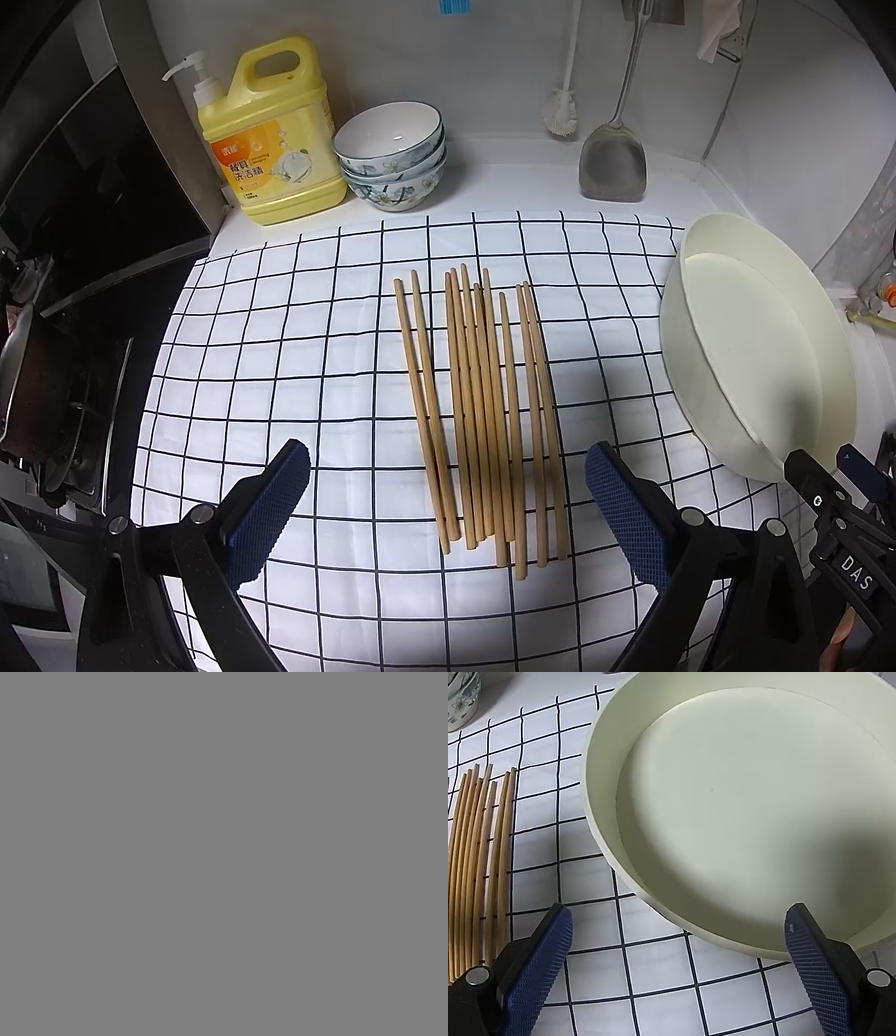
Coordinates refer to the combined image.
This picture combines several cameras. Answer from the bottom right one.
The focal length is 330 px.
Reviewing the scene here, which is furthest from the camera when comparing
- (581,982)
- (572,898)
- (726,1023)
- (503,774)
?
(503,774)

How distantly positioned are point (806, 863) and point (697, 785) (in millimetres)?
105

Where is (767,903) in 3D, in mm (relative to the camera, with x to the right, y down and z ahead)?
(65, 34, 218)

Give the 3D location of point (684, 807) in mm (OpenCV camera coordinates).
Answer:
(10, -36, 255)

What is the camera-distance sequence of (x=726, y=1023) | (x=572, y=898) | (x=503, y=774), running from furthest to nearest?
(x=503, y=774), (x=572, y=898), (x=726, y=1023)

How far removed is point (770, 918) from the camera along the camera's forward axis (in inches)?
8.41

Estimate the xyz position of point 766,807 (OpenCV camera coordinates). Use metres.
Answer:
(0.074, -0.035, 0.248)

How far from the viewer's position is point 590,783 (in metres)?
0.211

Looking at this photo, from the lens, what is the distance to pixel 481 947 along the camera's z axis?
243 mm

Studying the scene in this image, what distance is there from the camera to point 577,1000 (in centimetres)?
22.2

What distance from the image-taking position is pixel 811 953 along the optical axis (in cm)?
9.0

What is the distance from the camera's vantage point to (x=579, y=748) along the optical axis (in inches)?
12.75

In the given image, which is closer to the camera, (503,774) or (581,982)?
(581,982)

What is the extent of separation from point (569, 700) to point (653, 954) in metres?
0.284

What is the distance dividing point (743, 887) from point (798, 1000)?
0.307 feet

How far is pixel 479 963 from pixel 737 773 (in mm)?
274

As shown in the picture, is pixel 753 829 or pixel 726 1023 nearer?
pixel 726 1023

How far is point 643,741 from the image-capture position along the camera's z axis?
0.943 ft

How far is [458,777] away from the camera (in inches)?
12.93

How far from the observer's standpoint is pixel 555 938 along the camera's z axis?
100 mm

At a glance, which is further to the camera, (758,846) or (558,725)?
(558,725)

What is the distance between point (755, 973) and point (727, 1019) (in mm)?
38

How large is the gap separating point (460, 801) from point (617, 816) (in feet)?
0.657
